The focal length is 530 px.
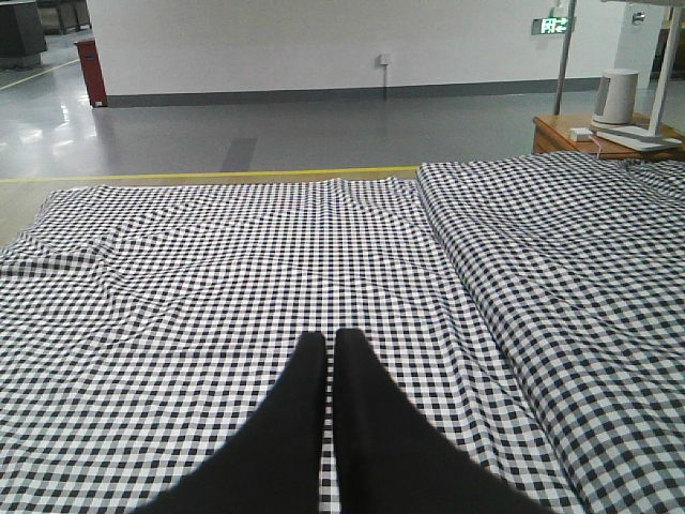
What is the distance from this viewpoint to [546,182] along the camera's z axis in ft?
3.999

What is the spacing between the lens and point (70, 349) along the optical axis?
2.813 feet

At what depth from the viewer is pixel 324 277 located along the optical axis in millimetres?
1023

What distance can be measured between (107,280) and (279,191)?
546 mm

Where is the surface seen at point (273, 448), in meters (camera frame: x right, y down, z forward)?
(-0.008, 0.029, 0.073)

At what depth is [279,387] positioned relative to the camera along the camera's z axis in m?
0.089

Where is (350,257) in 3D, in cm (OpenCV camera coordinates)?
(4.2, 4.7, 109.2)

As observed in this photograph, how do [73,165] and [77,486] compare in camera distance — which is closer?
[77,486]

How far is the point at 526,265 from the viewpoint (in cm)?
90.5

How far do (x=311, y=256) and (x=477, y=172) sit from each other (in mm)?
511

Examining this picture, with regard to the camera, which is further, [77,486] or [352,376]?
[77,486]

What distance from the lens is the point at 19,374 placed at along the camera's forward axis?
809 mm

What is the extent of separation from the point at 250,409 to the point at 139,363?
21.0 centimetres

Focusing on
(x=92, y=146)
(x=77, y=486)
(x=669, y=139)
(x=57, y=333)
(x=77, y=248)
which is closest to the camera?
(x=77, y=486)

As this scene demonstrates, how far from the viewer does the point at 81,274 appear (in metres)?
1.065

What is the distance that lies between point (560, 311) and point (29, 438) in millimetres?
745

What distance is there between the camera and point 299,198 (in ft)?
4.575

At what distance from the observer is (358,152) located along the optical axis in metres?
3.437

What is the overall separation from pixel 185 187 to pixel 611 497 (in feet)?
4.121

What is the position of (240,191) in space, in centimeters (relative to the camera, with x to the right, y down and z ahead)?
(-24.8, -12.1, 146.6)

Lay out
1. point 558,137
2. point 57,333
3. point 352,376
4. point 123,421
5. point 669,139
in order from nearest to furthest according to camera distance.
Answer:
point 352,376 → point 123,421 → point 57,333 → point 669,139 → point 558,137

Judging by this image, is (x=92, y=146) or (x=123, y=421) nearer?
(x=123, y=421)
